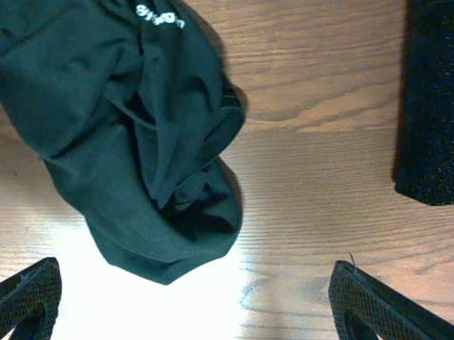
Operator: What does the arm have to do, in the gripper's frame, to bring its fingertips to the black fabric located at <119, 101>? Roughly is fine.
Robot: You'd move 77 mm to the left, 5 mm up and 240 mm forward.
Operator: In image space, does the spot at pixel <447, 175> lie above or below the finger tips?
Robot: The spot at pixel <447, 175> appears above the finger tips in the image.
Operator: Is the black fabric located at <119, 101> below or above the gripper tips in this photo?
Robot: The black fabric located at <119, 101> appears above the gripper tips in the photo.
